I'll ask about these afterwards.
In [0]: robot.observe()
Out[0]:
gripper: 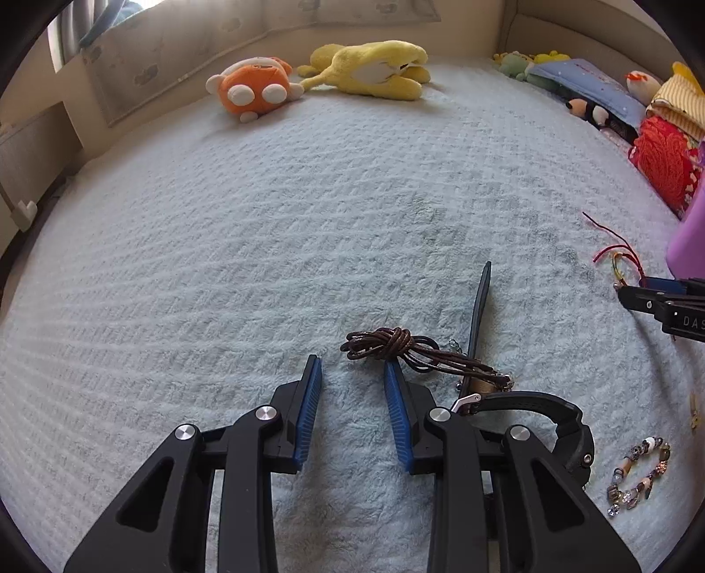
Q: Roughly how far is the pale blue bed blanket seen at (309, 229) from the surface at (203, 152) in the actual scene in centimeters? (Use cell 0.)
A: 23.5 centimeters
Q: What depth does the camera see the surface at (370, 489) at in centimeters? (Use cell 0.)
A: 9.4 centimeters
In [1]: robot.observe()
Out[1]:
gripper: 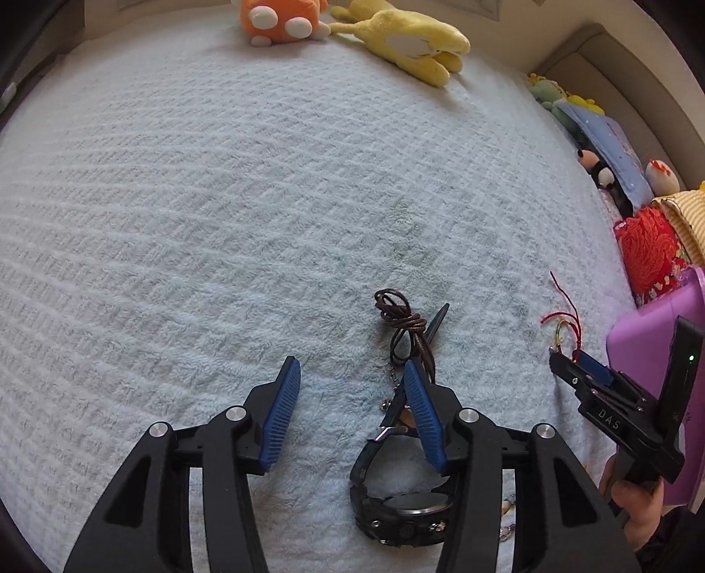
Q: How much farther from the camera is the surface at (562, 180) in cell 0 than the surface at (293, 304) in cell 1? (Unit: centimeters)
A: 8.1 centimeters
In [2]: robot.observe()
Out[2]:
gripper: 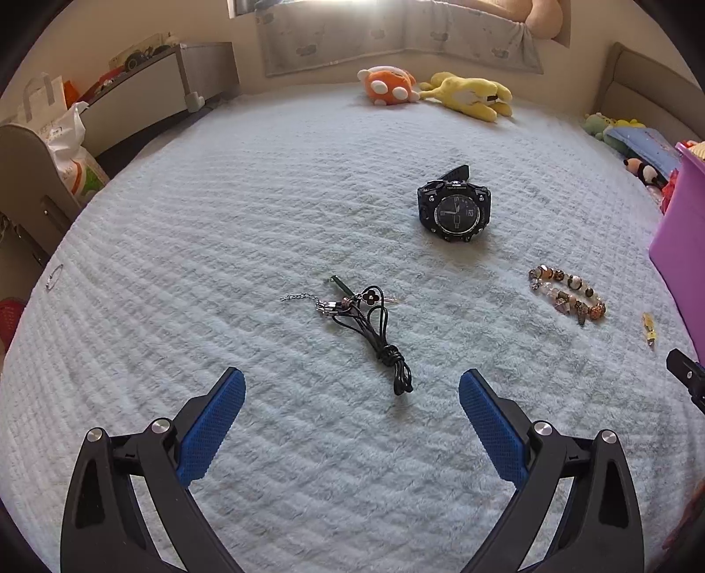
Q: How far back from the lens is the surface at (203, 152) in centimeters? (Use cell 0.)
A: 27.4 centimeters
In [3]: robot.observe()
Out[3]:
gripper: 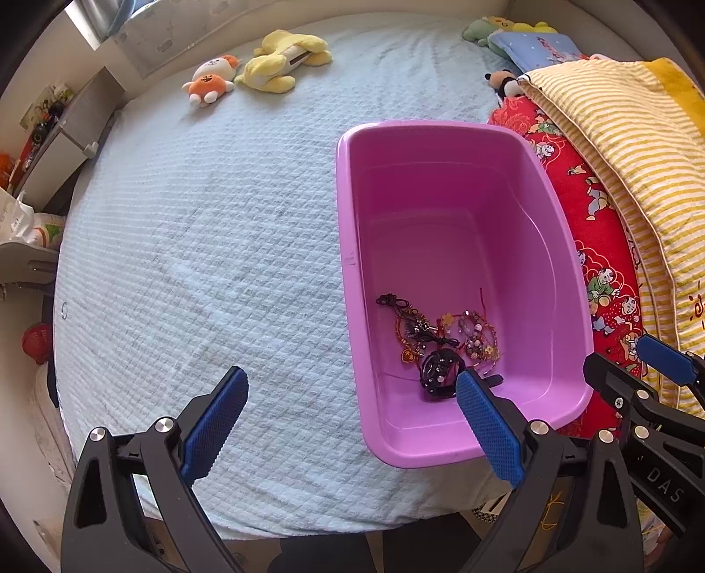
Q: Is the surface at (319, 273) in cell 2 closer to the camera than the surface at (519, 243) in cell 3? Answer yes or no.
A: yes
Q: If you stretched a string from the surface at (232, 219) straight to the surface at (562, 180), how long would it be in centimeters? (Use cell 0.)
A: 34.2 centimeters
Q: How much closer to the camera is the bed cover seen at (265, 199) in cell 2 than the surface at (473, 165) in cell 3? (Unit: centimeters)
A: 6.0 centimeters
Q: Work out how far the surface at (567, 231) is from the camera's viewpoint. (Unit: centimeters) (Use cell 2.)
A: 22.8 centimeters
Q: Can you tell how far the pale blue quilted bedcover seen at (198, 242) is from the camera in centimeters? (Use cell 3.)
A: 46.1 centimeters
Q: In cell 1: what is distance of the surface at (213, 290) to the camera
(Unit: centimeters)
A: 12.7 centimeters
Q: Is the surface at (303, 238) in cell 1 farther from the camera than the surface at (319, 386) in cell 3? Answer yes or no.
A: no
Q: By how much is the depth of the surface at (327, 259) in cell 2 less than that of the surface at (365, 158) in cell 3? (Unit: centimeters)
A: 9.8 centimeters
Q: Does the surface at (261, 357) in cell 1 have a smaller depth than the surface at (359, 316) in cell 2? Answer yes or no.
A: yes
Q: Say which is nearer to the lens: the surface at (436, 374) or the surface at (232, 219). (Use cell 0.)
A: the surface at (436, 374)
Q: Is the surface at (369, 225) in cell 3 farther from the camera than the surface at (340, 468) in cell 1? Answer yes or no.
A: yes
